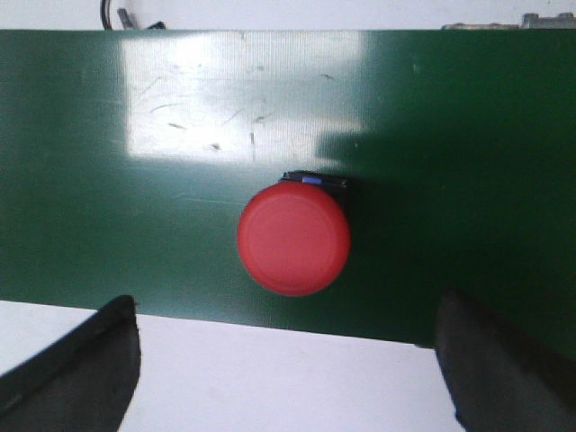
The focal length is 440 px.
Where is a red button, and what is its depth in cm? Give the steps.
Location: (292, 227)
Edges: (293, 182), (293, 295)
Size in the image = 295 - 182 = 113 px
Real size ≈ 3.7 cm
Depth = focal length * real size / size in the image = 440 * 3.7 / 113 = 14.4 cm
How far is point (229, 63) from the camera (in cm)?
21.6
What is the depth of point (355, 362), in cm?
29.5
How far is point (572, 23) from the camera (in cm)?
19.2
